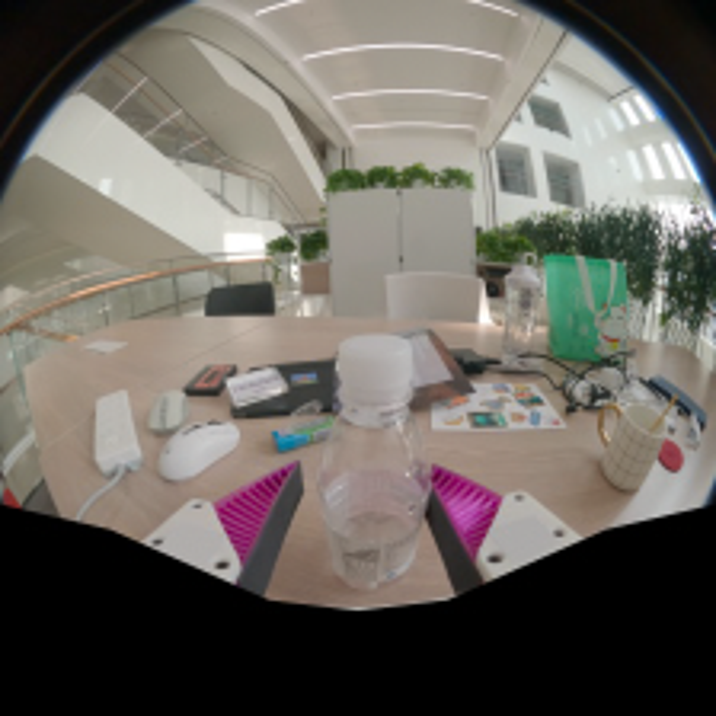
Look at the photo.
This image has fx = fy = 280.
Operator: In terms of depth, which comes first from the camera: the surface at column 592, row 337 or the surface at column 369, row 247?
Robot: The surface at column 592, row 337
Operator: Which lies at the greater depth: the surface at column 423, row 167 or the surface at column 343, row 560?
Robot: The surface at column 423, row 167
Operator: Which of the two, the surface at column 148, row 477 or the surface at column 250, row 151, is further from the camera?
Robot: The surface at column 250, row 151
